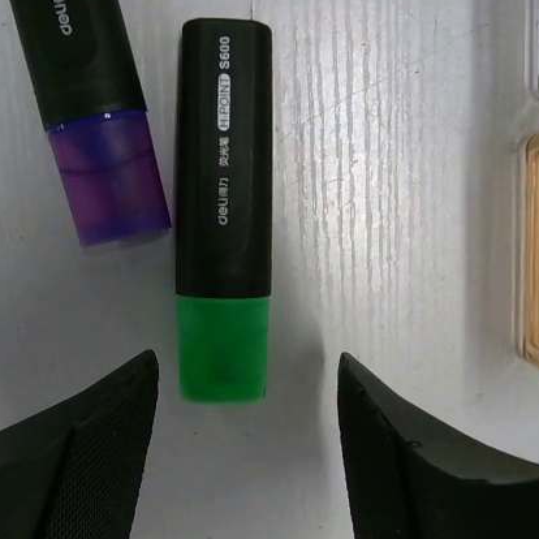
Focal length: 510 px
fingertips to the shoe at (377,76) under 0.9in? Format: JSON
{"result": null}
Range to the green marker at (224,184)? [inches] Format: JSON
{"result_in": 5}
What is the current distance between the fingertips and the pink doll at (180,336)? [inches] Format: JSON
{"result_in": null}
